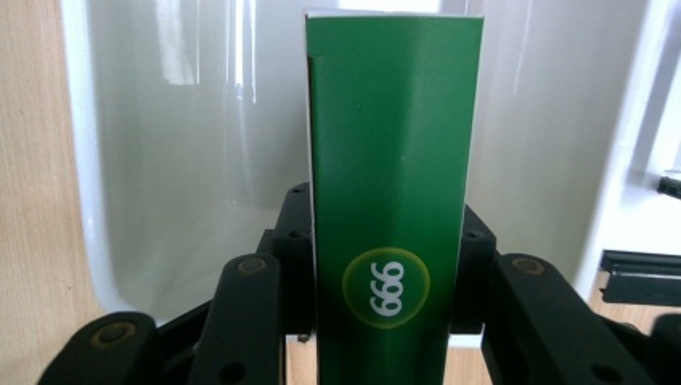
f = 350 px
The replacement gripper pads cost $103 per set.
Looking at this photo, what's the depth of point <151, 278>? 13.4 centimeters.
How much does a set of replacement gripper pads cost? A set of replacement gripper pads costs $103.
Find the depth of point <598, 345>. 5.2 centimeters.
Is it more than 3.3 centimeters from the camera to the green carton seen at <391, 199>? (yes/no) Yes.
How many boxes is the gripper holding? The gripper is holding one box.
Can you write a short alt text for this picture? A black gripper holds a green box marked with 999 above a white tray on a wooden surface.
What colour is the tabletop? Light wood brown
